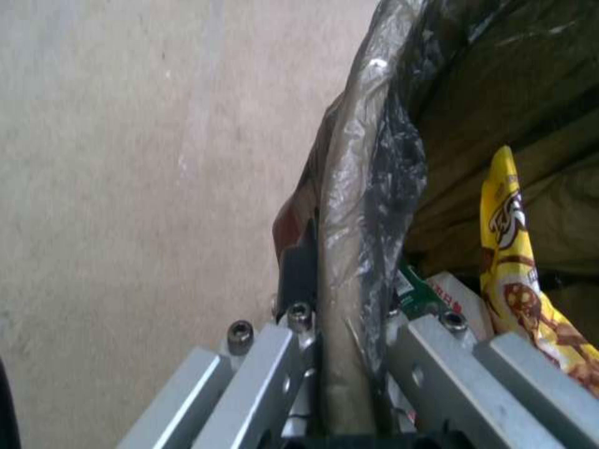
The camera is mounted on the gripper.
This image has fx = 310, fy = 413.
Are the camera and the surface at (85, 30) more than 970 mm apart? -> no
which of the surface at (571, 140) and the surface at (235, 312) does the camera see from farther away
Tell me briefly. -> The more distant is the surface at (235, 312).
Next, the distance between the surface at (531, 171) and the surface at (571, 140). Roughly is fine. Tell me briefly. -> roughly 25 mm
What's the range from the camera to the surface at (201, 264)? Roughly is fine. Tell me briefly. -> 495 mm, roughly.
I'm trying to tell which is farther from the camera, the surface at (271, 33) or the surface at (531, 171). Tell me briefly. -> The surface at (271, 33).
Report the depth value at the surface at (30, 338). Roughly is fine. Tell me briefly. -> That's 434 mm.
